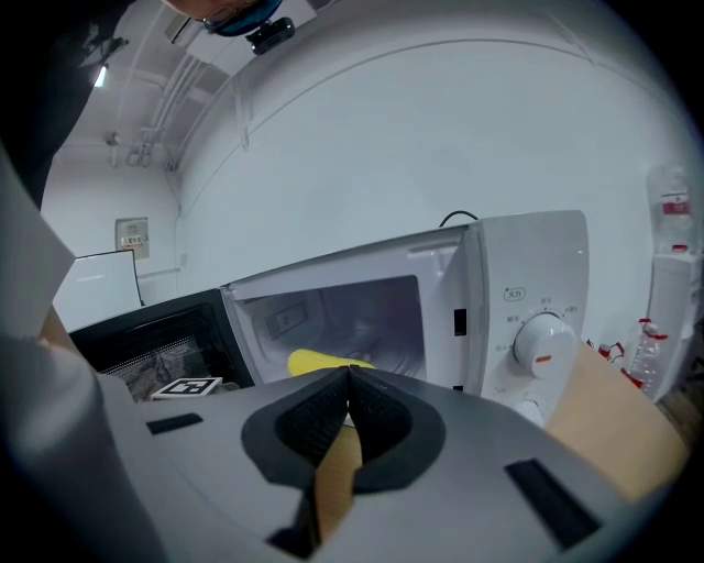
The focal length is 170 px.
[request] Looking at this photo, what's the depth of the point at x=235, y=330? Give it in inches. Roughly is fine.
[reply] 9 inches
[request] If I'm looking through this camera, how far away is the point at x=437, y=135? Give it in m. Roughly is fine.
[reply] 0.49 metres
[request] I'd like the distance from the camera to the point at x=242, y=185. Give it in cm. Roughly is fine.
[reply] 93 centimetres
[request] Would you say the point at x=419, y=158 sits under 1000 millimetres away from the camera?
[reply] yes
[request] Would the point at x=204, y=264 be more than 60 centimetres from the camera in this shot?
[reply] yes
